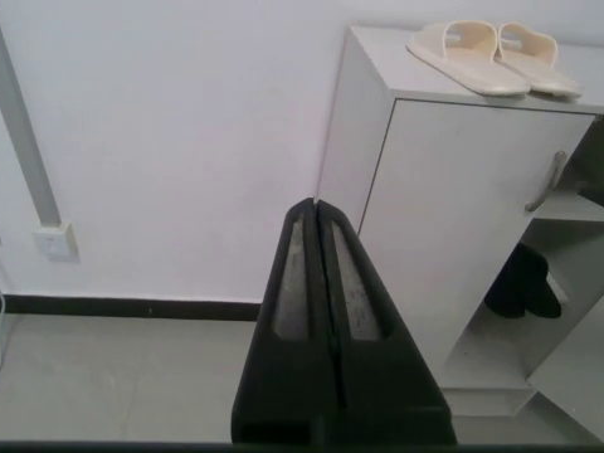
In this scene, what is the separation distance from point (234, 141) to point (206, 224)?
22.8 cm

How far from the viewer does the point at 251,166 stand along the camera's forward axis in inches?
34.57

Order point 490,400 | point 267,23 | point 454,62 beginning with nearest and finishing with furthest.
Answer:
point 454,62
point 267,23
point 490,400

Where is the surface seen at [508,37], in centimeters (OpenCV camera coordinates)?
(29.6, -27.3, 59.6)

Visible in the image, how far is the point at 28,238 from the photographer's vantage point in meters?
0.925

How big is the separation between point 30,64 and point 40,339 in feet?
2.313

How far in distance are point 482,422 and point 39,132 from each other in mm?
1290

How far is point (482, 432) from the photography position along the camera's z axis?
3.558 feet

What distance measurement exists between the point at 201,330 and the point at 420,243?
0.717 metres

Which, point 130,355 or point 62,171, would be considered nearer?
point 62,171

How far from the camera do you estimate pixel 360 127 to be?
0.617 metres

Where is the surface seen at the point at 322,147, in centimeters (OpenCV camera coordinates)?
(4.0, -16.7, 86.8)

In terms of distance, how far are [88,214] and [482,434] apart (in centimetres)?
113.4

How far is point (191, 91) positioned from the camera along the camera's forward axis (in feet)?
2.518

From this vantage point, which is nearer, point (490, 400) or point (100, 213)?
point (100, 213)

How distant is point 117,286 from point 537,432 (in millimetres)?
1206

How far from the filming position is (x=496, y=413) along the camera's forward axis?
3.681ft

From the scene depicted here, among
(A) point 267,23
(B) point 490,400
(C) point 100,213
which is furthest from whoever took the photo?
(B) point 490,400

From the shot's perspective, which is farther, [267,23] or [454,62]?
[267,23]

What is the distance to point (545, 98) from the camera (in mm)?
530

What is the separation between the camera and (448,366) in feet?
3.381

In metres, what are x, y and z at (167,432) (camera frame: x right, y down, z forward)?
(-0.317, 0.483, 0.921)

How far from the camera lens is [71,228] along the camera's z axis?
3.018 ft
